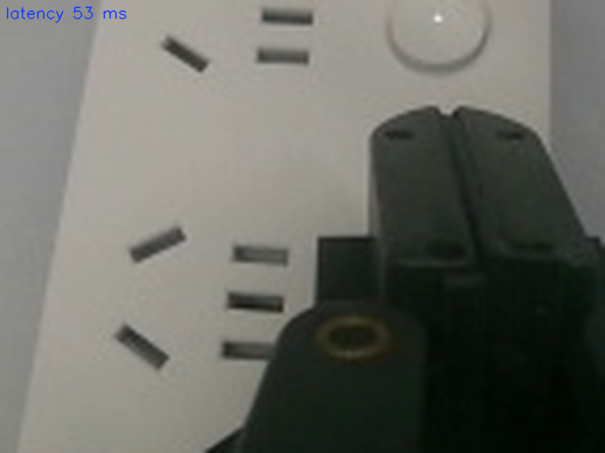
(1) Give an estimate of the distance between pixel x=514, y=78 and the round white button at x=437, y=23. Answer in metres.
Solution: ~0.013 m
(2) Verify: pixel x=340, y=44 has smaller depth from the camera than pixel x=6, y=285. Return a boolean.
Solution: True
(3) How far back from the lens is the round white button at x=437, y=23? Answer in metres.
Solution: ~0.125 m
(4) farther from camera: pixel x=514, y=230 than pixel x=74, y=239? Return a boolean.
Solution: False
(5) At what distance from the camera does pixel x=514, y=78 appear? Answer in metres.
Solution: ~0.124 m
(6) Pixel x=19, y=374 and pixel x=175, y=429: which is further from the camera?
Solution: Pixel x=19, y=374
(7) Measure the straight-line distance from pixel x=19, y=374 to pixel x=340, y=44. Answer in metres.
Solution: ~0.074 m
